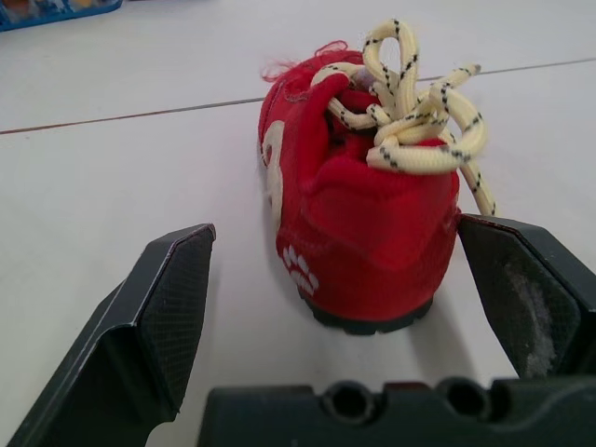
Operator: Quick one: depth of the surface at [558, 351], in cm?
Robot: 6.2
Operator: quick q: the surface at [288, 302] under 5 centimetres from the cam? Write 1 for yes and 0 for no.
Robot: 0
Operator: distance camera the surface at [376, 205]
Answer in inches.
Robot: 3.1
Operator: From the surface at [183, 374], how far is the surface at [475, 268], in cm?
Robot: 7.5
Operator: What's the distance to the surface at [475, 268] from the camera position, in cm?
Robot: 9.3
